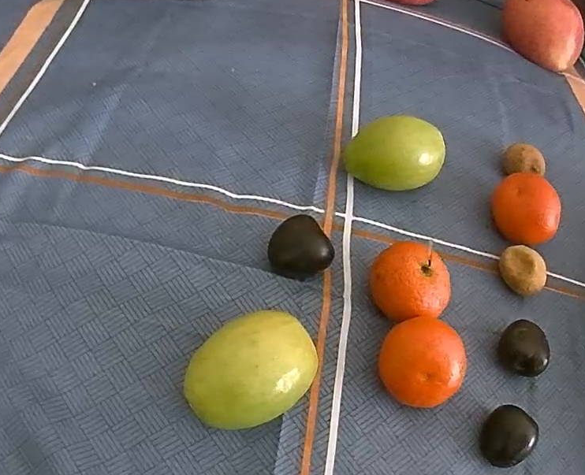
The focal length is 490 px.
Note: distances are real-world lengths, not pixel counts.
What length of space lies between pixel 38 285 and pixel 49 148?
0.083 metres

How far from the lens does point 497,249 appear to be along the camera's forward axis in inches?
9.50

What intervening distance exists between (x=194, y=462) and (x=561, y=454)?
0.561ft

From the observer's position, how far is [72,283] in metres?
0.194

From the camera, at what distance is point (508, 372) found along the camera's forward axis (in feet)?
0.675

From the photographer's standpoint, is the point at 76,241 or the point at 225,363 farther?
the point at 76,241

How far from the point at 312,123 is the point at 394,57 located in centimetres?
9.7

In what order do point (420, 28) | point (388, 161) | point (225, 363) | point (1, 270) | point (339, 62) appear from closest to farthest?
point (225, 363), point (1, 270), point (388, 161), point (339, 62), point (420, 28)

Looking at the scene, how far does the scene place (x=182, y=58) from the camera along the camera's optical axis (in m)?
0.283

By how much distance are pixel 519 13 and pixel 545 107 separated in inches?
3.43

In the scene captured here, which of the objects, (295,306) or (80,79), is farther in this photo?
(80,79)

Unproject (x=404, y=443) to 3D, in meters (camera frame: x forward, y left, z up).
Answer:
(0.180, -0.048, -0.080)

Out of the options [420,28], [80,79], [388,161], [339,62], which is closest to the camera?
[388,161]

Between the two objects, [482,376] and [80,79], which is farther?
[80,79]

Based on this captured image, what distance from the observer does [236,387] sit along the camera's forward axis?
153mm

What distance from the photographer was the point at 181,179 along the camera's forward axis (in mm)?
232

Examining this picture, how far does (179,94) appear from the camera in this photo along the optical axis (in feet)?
0.868

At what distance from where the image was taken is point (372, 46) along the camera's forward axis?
0.314 m

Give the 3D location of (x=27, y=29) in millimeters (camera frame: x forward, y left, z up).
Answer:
(294, 178, 164)

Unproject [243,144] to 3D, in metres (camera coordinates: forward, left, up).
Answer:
(0.249, 0.024, 0.049)

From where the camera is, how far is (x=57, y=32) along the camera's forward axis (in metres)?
0.292

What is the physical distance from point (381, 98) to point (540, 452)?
0.686ft

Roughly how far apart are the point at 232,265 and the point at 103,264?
5.7 cm
